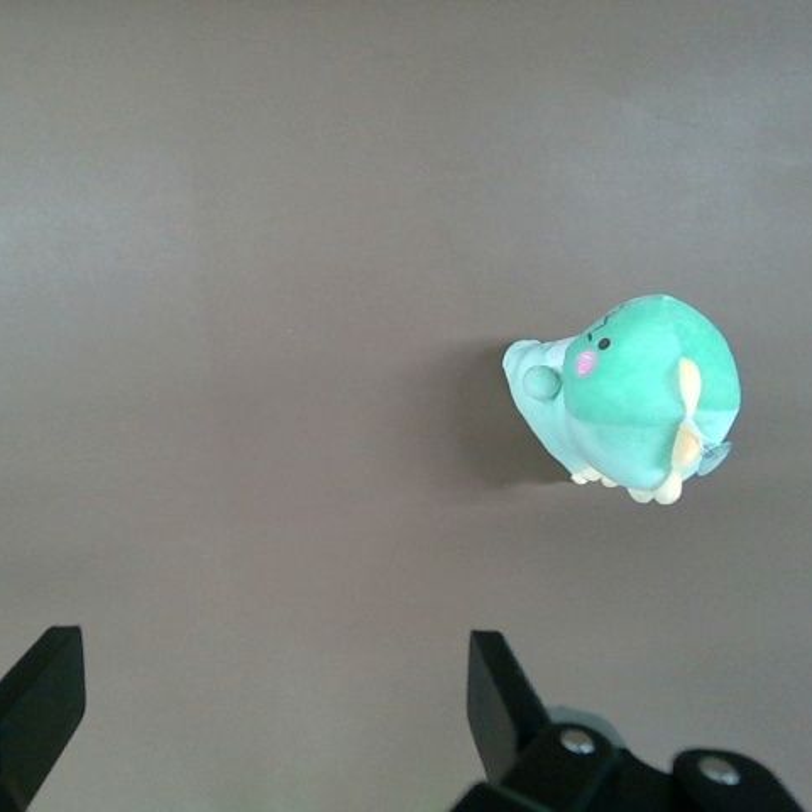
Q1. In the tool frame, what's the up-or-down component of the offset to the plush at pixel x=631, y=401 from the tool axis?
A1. Up: 3.7 cm

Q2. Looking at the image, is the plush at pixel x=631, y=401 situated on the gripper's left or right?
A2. Right

